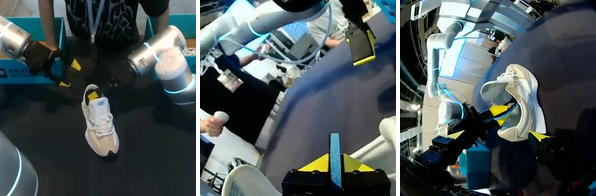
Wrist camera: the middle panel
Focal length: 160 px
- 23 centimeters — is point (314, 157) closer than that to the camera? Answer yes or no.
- no
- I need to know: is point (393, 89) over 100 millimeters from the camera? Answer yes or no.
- yes
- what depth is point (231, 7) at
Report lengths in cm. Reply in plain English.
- Point (231, 7) has a depth from the camera of 158 centimeters.
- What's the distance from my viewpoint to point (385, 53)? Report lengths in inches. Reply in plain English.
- The camera is separated from point (385, 53) by 13 inches.
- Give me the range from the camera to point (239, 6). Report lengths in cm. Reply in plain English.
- The depth of point (239, 6) is 159 centimeters.
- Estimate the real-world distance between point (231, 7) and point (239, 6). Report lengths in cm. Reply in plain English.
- A string stretched from point (231, 7) to point (239, 6) would measure 11 centimeters.
